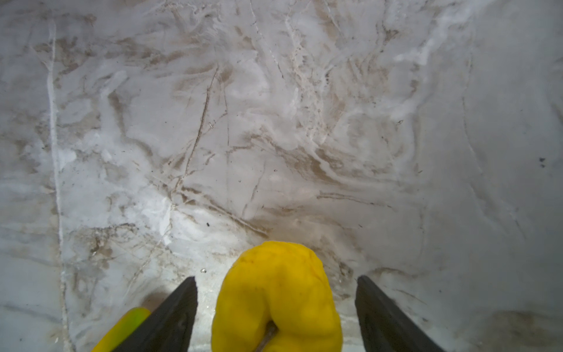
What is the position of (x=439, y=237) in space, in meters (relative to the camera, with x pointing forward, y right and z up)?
(0.138, 0.114, -0.042)

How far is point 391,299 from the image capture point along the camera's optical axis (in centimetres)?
13.5

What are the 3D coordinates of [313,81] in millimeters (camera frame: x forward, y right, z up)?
(161, 29, 71)

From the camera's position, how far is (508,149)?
0.141 m

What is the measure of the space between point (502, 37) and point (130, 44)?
1.022 feet

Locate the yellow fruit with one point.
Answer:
(277,298)

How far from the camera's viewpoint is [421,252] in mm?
138

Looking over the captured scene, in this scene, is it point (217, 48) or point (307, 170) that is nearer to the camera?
point (307, 170)

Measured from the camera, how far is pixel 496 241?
134mm

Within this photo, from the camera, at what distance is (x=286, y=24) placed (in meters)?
0.170

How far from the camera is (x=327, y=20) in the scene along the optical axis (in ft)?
0.549

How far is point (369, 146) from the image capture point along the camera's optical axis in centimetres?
15.1

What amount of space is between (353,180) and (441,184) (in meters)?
0.062

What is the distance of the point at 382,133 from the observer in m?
0.151

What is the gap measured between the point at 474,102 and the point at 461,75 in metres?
0.022

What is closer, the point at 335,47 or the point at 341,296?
the point at 341,296

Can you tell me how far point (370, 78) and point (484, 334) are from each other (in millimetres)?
182
